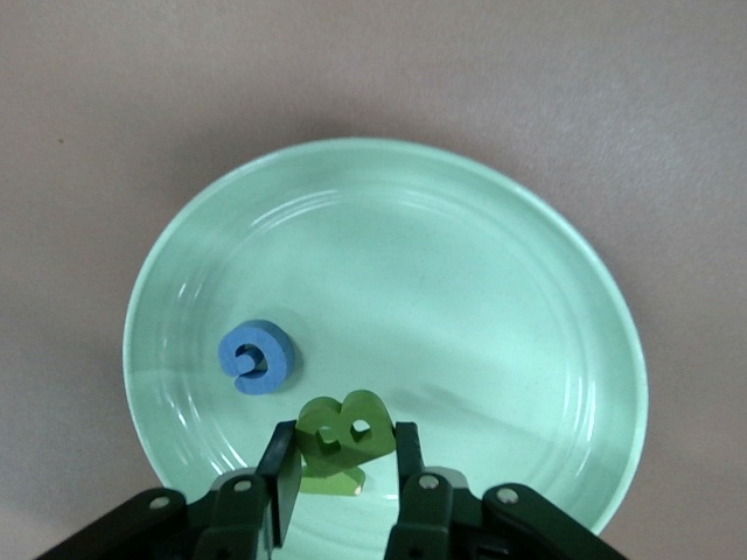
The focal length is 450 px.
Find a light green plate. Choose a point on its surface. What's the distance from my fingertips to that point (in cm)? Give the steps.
Where the fingertips would meet: pixel (346, 446), depth ≈ 16.4 cm
Light green plate: pixel (424, 282), depth ≈ 17.6 cm
Forward = object depth − fingertip depth = 17.6 − 16.4 = 1.2 cm
Right of the fingertips ≈ 3.0 cm
Down from the fingertips ≈ -5.9 cm
Distance = √(forward² + right² + down²) = √(1.2² + 3.0² + (-5.9)²) = 6.7 cm
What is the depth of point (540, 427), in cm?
18.3
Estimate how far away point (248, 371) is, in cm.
19.3
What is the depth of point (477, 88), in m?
0.16
